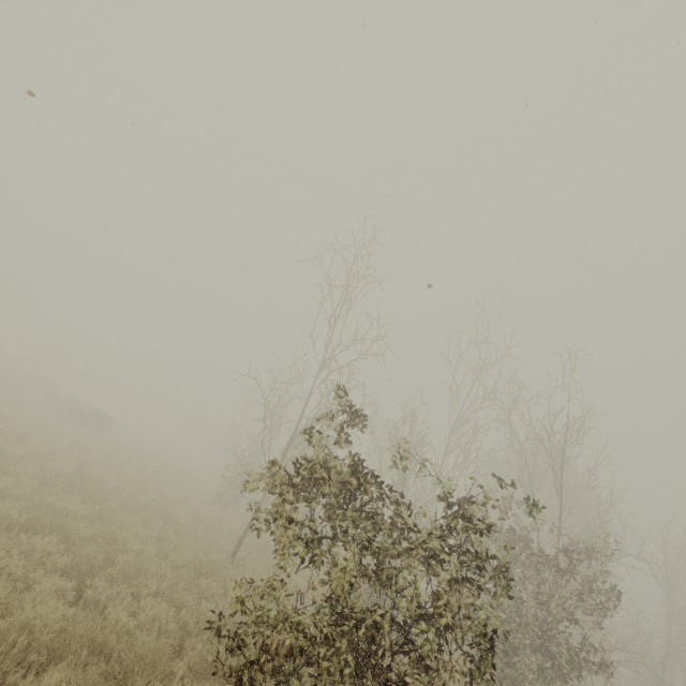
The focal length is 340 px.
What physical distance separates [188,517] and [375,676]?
12.4 meters

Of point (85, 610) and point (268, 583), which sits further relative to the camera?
point (85, 610)

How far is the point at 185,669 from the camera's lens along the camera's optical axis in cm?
548

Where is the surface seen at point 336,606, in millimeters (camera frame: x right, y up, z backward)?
(-94, -3566, -4648)

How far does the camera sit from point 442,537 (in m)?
4.75

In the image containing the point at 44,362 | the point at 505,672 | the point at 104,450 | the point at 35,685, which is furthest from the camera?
the point at 44,362

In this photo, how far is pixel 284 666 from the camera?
4133mm

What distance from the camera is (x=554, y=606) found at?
8.79m

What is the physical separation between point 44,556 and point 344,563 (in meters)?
6.42

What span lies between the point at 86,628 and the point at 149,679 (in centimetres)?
125

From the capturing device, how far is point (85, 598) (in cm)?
637

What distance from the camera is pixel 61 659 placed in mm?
4820

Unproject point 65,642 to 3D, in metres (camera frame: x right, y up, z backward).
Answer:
(-3.96, -4.28, -4.90)

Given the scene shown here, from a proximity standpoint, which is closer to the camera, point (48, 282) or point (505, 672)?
point (505, 672)

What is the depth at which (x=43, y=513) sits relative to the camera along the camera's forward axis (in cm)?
755

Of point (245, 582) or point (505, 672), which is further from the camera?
point (505, 672)

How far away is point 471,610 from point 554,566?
3.00 metres

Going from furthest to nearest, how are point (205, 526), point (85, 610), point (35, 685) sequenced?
point (205, 526)
point (85, 610)
point (35, 685)

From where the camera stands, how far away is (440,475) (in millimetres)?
17766

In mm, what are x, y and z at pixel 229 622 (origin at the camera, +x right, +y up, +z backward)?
(-2366, -5842, -7176)

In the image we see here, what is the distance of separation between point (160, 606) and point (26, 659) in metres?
2.39
